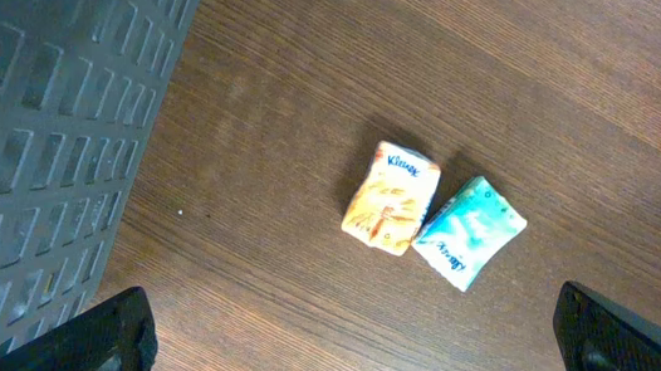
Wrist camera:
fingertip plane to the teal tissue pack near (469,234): 7.2 inches
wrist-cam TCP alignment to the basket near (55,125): 5.2 inches to the left; 0.3 inches up
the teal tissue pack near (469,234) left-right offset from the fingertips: 3.3 inches to the right
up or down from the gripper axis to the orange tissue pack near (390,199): down
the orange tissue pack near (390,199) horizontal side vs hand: right
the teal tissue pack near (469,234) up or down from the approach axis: down
